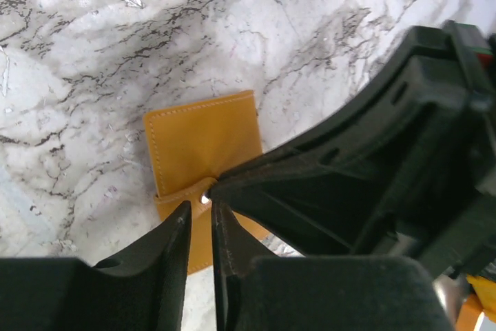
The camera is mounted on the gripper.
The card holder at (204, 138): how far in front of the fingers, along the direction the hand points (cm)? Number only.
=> 4
